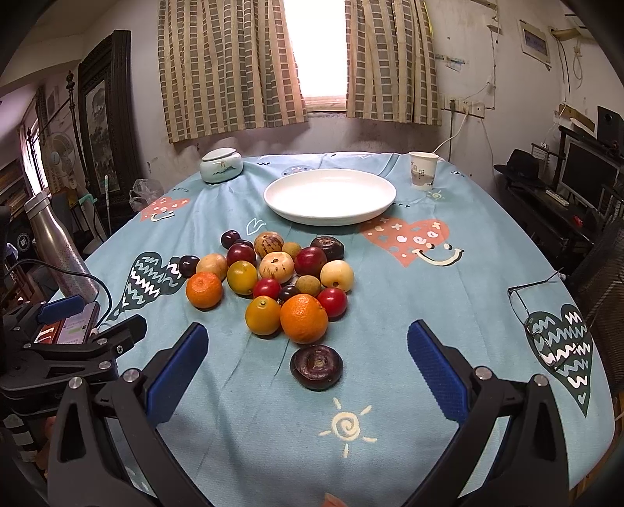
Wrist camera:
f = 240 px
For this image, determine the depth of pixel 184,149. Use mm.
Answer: 1303
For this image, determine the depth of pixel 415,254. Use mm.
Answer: 317
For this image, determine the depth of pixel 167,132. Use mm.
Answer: 1160
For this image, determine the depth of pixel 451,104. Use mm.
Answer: 909
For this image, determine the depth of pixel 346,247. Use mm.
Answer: 349
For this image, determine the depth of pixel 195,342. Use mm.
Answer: 95
